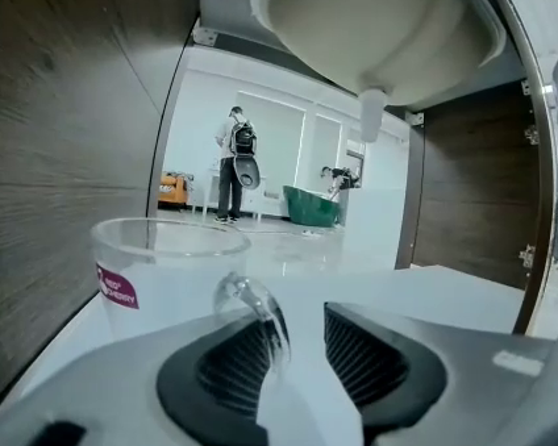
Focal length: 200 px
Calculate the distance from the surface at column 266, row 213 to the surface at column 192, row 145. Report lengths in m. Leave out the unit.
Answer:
2.033
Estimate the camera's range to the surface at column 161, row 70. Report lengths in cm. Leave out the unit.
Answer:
24.8
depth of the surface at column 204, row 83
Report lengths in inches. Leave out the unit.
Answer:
134.6
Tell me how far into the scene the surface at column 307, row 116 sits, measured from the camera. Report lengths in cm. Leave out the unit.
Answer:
427.9
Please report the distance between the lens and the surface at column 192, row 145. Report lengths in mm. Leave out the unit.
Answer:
3577
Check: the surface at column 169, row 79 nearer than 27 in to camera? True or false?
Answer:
true
